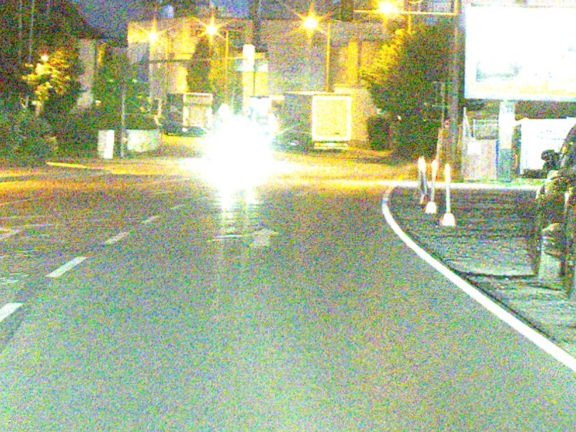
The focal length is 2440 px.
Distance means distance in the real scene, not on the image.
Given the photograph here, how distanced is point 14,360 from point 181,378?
4.01 feet

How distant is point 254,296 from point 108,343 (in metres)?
4.39

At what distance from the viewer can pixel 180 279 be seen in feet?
72.8

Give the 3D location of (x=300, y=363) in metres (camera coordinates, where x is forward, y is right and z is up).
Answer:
(14.88, 0.07, -0.89)

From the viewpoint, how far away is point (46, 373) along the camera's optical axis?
45.9ft

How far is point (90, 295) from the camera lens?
2001 cm

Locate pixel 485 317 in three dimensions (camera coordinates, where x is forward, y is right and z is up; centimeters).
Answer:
(1864, 149, -76)

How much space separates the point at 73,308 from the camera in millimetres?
18669

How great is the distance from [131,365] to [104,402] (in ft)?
5.54

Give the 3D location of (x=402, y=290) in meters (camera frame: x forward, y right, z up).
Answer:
(21.42, 1.00, -0.65)

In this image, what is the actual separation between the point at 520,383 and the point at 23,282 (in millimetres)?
7800

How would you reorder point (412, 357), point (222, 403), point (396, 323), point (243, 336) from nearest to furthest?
1. point (222, 403)
2. point (412, 357)
3. point (243, 336)
4. point (396, 323)

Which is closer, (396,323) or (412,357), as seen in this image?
(412,357)

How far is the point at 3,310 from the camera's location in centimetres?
1842

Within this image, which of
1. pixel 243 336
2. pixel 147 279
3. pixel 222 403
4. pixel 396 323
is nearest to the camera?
pixel 222 403

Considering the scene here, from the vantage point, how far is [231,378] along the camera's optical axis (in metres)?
14.1

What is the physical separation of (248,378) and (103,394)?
121cm

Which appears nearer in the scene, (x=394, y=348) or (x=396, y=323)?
(x=394, y=348)

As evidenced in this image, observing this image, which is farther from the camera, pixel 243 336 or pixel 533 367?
pixel 243 336

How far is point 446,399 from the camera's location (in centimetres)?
1332

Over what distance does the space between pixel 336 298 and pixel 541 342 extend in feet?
12.9

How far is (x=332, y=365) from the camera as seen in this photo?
48.4ft

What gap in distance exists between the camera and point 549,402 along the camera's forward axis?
1321cm
